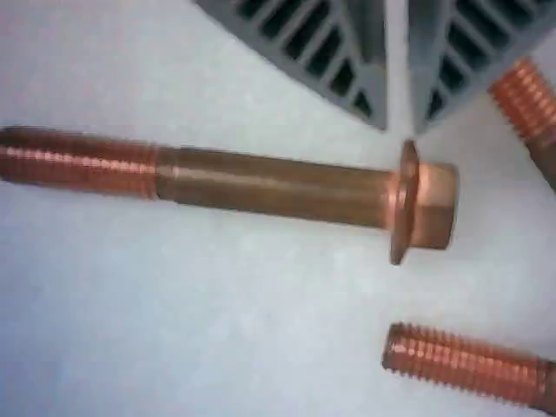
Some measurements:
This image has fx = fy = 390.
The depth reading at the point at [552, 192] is 157 millimeters.
